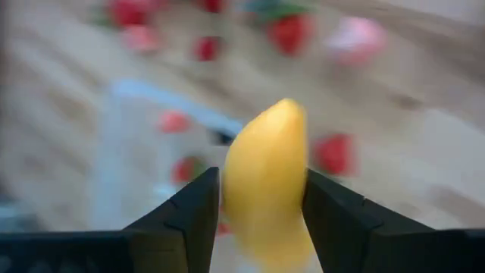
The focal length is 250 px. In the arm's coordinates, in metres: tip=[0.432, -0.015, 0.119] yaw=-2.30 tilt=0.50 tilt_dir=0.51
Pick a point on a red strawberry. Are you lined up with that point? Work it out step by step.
Red strawberry: at (289, 30)
Spot straight below the gripper: (265, 178)
Offset right in the picture ≈ -0.020 m (measured parallel to the ground, though from here the point appears right of the landing spot)
Offset up in the picture ≈ 0.080 m
Picture right, in the arm's axes = (cos(yaw), sin(yaw)) = (cos(-2.30), sin(-2.30)) = (-0.666, -0.746)
Picture up, in the arm's axes = (-sin(yaw), cos(yaw)) = (0.746, -0.666)
Move = offset right × picture right + offset up × picture up = -0.020 × (-0.666, -0.746) + 0.080 × (0.746, -0.666) = (0.073, -0.038) m
New position = tip + move = (0.432, -0.015) + (0.073, -0.038) = (0.505, -0.053) m
Distance to move = √(0.073² + (-0.038)²) = 0.082 m
Lined up (within 0.02 m)? 0.082 ≥ 0.02, so no
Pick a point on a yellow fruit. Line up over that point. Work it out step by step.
Yellow fruit: at (265, 167)
Spot straight below the gripper: (265, 178)
Offset right in the picture ≈ 0.006 m
Offset up in the picture ≈ 0.011 m
Picture right, in the arm's axes = (cos(yaw), sin(yaw)) = (cos(-2.30), sin(-2.30)) = (-0.666, -0.746)
Picture up, in the arm's axes = (-sin(yaw), cos(yaw)) = (0.746, -0.666)
Move = offset right × picture right + offset up × picture up = 0.006 × (-0.666, -0.746) + 0.011 × (0.746, -0.666) = (0.004, -0.012) m
New position = tip + move = (0.432, -0.015) + (0.004, -0.012) = (0.436, -0.027) m
Distance to move = √(0.004² + (-0.012)²) = 0.013 m
Lined up to begin with (within 0.02 m)? 0.013 < 0.02, so yes
